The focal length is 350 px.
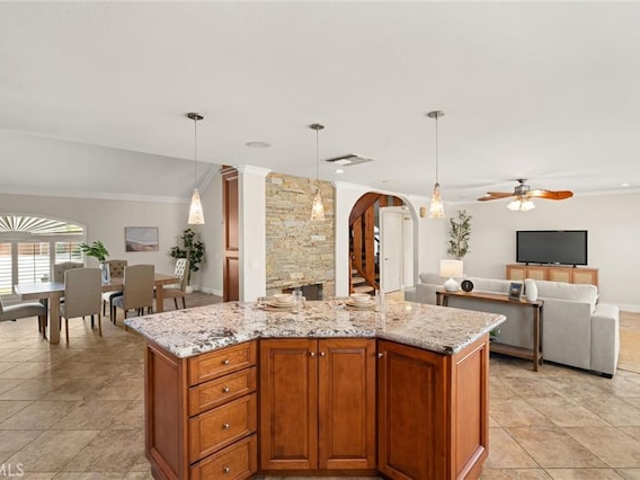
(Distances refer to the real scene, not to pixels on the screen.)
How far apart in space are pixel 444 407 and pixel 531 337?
9.71 ft

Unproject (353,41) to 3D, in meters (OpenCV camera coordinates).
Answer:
(0.16, -0.99, 1.75)

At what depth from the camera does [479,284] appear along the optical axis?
477 centimetres

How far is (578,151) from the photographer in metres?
4.06

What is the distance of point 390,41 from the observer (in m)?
1.75

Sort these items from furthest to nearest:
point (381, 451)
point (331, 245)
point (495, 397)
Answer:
1. point (331, 245)
2. point (495, 397)
3. point (381, 451)

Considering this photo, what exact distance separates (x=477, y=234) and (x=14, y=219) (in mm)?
10246

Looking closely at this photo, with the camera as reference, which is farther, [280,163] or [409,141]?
[280,163]

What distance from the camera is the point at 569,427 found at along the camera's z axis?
9.11ft

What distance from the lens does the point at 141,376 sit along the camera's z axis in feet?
11.9

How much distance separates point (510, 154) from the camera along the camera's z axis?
164 inches

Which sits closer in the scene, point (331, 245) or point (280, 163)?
point (280, 163)

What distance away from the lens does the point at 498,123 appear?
305 cm

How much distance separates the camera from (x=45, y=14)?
150 cm

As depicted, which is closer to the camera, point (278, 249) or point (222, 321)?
point (222, 321)

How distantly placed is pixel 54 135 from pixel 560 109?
4434mm

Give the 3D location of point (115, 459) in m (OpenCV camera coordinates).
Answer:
(-1.38, 1.48, 2.32)

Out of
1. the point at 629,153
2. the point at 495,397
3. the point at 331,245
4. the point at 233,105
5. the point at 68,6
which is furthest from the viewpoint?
the point at 331,245

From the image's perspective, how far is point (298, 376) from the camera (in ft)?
6.78

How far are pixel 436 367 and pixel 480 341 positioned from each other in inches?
21.0

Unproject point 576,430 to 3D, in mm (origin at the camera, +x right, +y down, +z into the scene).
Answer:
(1959, 1462, 2730)

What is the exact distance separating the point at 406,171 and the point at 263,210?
219 cm

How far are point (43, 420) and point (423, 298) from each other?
4478mm
